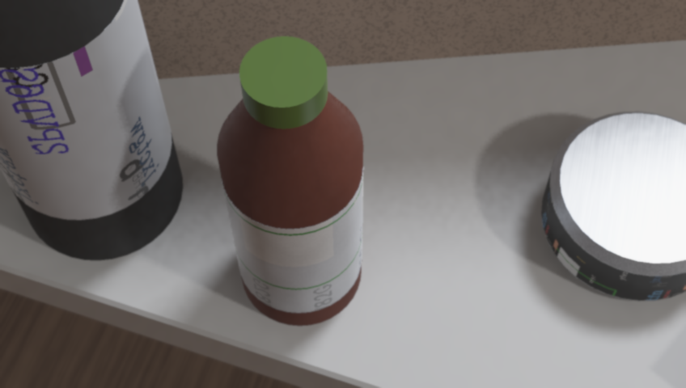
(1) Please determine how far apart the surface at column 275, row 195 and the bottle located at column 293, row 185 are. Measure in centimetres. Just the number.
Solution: 0.8
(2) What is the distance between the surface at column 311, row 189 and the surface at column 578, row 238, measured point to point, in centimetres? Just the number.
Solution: 14.2
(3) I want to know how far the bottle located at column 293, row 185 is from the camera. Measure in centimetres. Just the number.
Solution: 40.2
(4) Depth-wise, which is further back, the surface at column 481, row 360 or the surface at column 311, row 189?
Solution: surface at column 481, row 360
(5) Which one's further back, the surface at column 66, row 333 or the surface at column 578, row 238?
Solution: surface at column 66, row 333
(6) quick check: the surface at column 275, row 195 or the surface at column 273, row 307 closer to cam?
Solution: surface at column 275, row 195
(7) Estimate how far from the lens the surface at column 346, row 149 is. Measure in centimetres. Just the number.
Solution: 40.9
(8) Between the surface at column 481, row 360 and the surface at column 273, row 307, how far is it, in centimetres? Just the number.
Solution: 9.5
